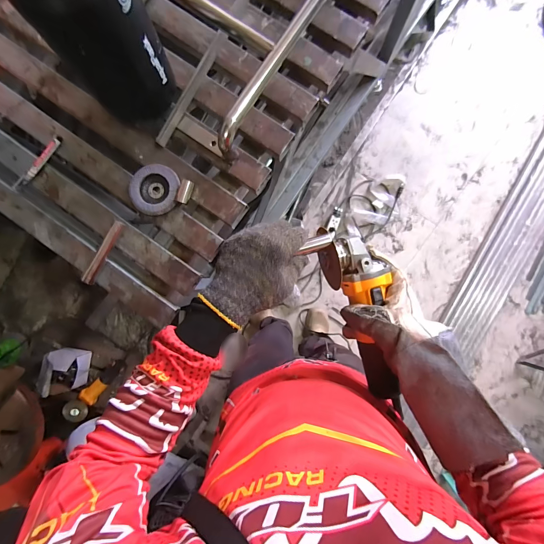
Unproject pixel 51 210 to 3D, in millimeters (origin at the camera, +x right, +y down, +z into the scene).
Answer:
(-404, -112, 538)

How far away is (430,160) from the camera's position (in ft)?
4.201

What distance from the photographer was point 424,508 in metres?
0.219

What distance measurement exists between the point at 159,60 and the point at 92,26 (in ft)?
0.309

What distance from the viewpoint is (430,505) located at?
222 mm

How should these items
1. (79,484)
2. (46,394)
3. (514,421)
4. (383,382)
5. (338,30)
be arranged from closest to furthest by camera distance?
(79,484)
(383,382)
(338,30)
(46,394)
(514,421)

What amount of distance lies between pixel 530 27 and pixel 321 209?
1.192 meters

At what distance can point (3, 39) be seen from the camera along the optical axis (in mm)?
547

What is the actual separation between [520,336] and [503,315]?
0.114 m

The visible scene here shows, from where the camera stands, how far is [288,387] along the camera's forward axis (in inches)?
15.72

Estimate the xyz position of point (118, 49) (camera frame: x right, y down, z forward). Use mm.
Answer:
(-211, -305, 405)

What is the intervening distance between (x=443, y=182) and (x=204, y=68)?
45.94 inches

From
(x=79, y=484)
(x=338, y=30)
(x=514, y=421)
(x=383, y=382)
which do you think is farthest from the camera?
(x=514, y=421)

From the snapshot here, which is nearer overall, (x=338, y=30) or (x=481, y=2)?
(x=338, y=30)

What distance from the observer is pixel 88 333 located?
1.329 meters

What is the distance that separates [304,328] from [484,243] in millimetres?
864

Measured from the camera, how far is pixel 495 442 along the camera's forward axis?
0.305 m

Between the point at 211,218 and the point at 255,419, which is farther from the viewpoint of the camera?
the point at 211,218

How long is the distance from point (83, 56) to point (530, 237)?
1609 mm

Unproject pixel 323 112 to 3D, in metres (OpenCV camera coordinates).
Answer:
(0.202, -0.625, 1.140)

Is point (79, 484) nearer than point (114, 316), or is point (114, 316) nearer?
point (79, 484)

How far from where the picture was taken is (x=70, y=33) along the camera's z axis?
0.372m

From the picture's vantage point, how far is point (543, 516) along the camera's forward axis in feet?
0.926
